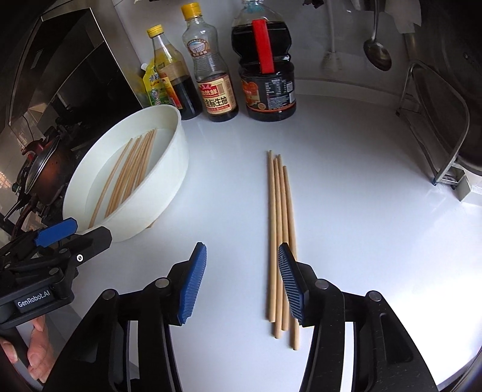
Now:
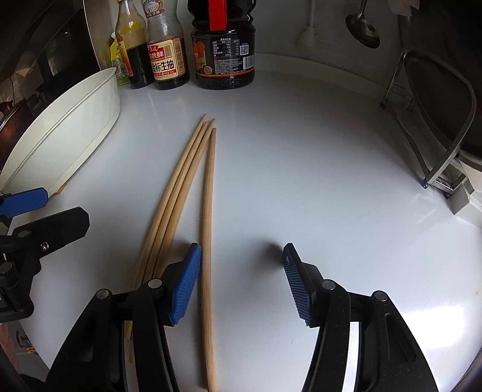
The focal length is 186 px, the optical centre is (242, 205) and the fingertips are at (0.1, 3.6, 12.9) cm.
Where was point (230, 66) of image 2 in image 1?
[281, 102]
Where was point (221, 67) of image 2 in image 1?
[273, 104]
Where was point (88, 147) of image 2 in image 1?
[177, 185]
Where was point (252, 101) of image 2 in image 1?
[296, 128]
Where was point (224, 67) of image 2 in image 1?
[275, 103]
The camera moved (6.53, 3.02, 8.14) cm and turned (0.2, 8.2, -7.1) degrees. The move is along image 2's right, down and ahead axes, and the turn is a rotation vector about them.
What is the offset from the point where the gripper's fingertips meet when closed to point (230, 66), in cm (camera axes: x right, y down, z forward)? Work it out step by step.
Match in image 1: (281, 102)
Lens distortion: too large to triangulate
Depth ≈ 21.7 cm
Right of the camera ≈ -1.6 cm
Down from the camera ≈ -20.4 cm
Offset = (right, down, depth) − fingertips = (-1.6, -20.4, 21.7) − (0.1, 3.6, 12.9) = (-1.7, -24.0, 8.8) cm
Would closing now pinch that exact spot? no
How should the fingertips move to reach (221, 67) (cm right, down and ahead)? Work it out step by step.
Match in image 1: (273, 104)
Lens distortion: too large to triangulate
Depth ≈ 21.6 cm
Right of the camera ≈ -3.0 cm
Down from the camera ≈ -20.2 cm
Offset = (right, down, depth) − fingertips = (-3.0, -20.2, 21.6) − (0.1, 3.6, 12.9) = (-3.1, -23.8, 8.7) cm
Would closing now pinch that exact spot? no
